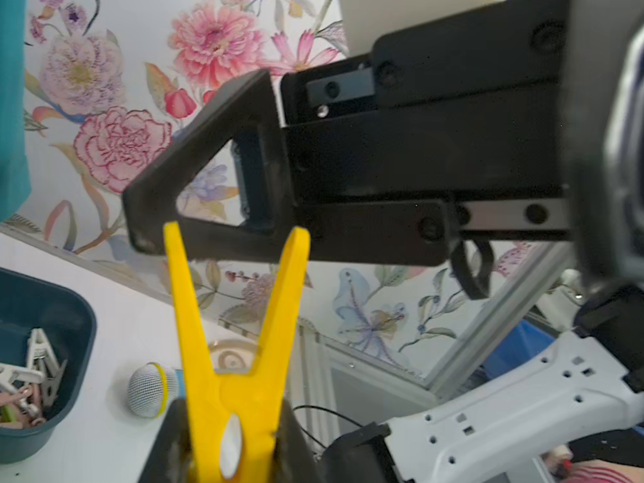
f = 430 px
Which has more distance from the camera: pixel <359, 364> or pixel <208, 480>?
pixel <359, 364>

Which is closer to the camera if you compare pixel <260, 167> and pixel <43, 161>?
pixel <260, 167>

Distance from pixel <359, 364> to pixel <43, 161>, in centimeters? A rough figure will do.
58

Compute the depth of pixel <161, 57> in camera coordinates. Report lengths in centimeters. A rough figure will do.
52

